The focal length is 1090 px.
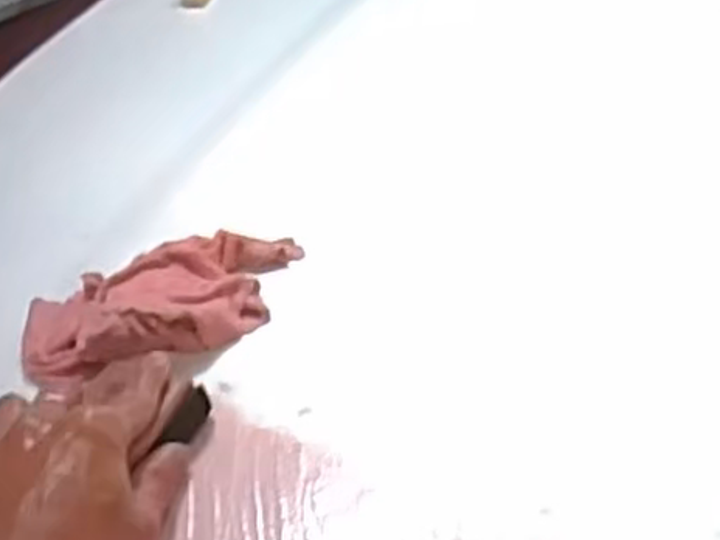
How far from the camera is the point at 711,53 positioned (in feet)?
2.716

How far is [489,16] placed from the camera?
89.9cm

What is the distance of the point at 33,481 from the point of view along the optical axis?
0.418 metres

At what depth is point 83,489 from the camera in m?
0.423

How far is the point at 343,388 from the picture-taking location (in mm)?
546

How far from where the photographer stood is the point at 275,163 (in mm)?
750

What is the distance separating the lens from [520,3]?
0.914m

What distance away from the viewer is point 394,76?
83.4 centimetres

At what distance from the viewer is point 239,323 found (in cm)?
58.4
